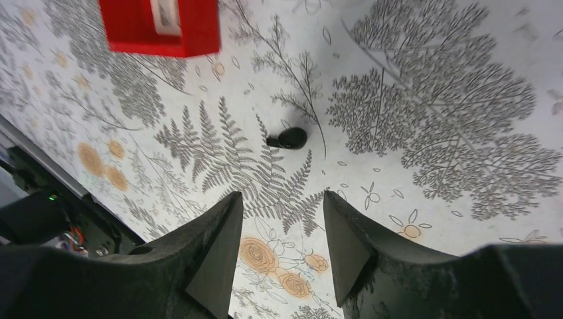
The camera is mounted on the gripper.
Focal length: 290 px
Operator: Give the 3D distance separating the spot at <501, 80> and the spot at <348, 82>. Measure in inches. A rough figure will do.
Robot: Approx. 3 inches.
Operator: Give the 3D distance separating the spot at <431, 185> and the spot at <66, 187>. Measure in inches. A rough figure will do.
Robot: Approx. 16 inches.
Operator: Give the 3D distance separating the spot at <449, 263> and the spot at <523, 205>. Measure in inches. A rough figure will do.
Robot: Approx. 6 inches.
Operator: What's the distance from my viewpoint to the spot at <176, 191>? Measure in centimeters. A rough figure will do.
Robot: Approx. 27 centimeters.
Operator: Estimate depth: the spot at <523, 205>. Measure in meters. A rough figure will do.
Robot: Approx. 0.15 meters.
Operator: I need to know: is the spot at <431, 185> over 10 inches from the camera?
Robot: No.
